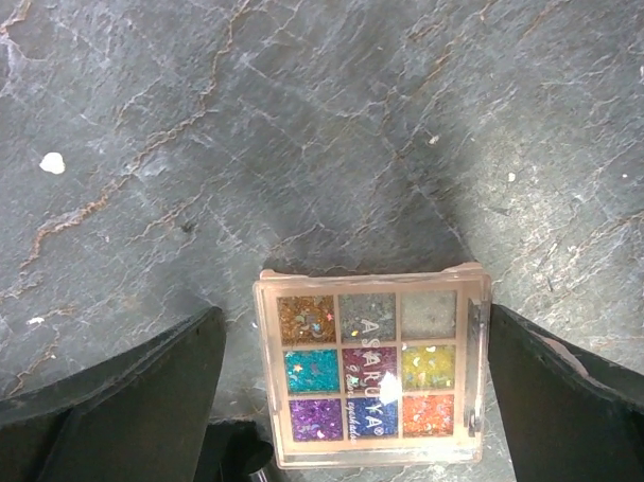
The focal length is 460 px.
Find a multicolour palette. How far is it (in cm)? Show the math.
Position in the image: (376, 338)
Edges: (266, 369), (483, 362)
Size in the image = sqrt((483 - 266)**2 + (369 - 362)**2) = 217 px
Physical size ~ 6.7 cm
Depth = focal length * physical size / size in the image = 460 * 6.7 / 217 = 14.2 cm
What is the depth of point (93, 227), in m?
0.141
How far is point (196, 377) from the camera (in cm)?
11.9
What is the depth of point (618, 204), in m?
0.138
